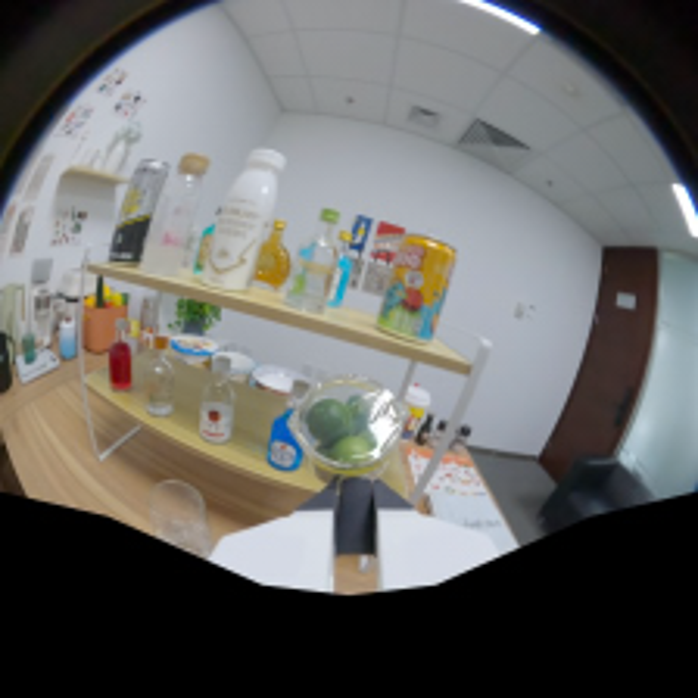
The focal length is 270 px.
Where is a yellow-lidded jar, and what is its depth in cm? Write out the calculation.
Location: (412, 288)
Opposite edges: (391, 280), (445, 296)
Size in pixels = √((445 - 391)² + (296 - 280)²) = 56 px
Real size ≈ 4.9 cm
Depth = focal length · real size / size in pixels = 270 · 4.9 / 56 = 23.6 cm
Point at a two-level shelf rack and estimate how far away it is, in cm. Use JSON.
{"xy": [288, 319], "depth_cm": 21.4}
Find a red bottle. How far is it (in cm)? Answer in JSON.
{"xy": [119, 363], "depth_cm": 26.0}
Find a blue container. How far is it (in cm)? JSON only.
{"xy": [285, 440], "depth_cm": 25.7}
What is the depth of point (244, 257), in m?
0.226
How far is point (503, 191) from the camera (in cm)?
176.5
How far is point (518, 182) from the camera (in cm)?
172.7
